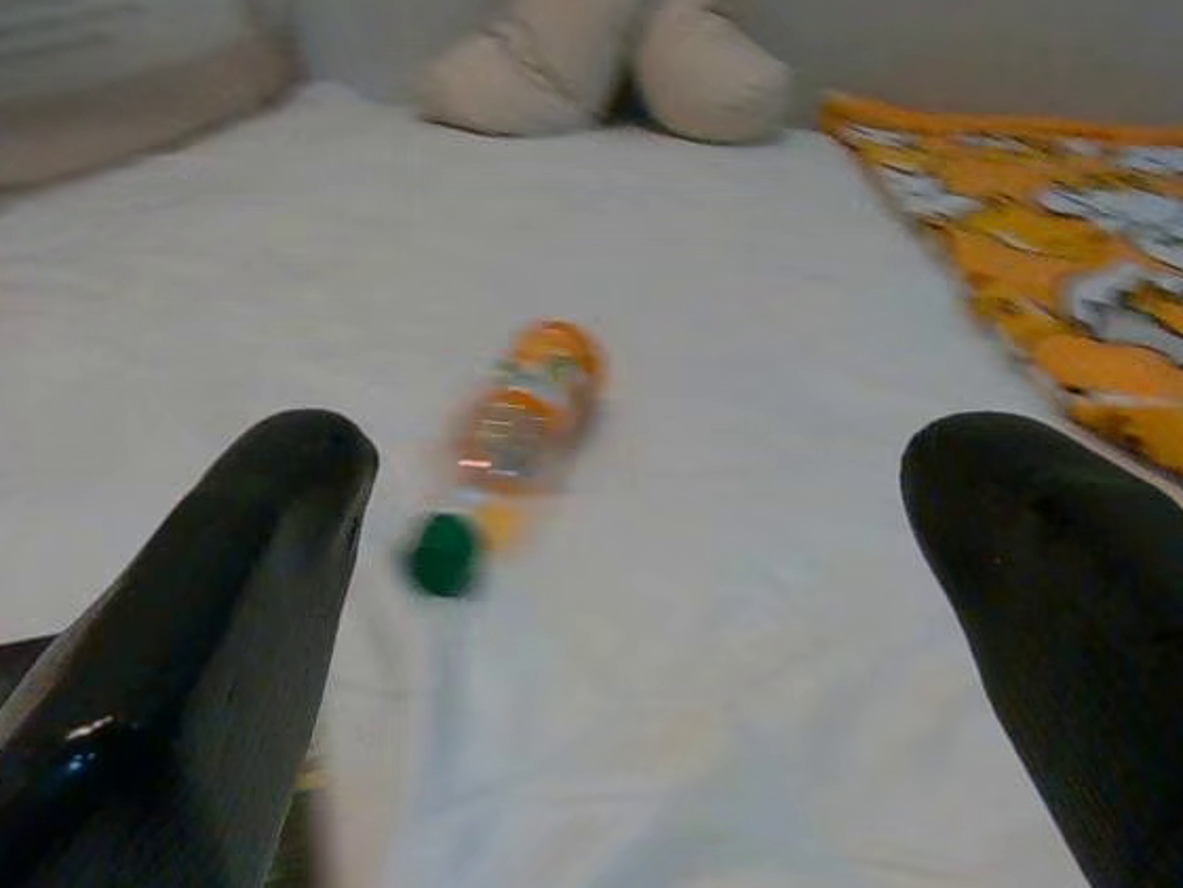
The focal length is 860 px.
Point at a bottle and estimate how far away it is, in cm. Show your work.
Pixel: (526, 422)
Edges: (458, 433), (548, 488)
Size in pixels = sqrt((548 - 458)^2 + (488 - 433)^2) = 105 px
Physical size: about 5.1 cm
Depth = focal length * physical size / size in pixels = 860 * 5.1 / 105 = 41.8 cm
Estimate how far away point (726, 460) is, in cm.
44.7
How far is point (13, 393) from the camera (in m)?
0.480
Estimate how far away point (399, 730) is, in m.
0.290
